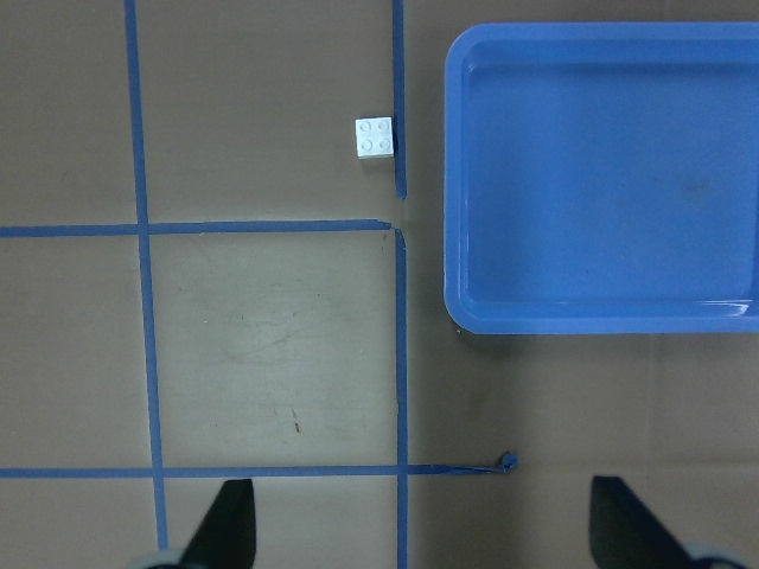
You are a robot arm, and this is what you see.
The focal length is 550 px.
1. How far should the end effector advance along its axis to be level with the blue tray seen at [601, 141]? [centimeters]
32.9cm
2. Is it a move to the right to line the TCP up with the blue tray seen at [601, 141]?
Yes
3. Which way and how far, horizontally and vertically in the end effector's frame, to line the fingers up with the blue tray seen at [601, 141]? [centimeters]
Right: 17.6cm, then up: 14.9cm
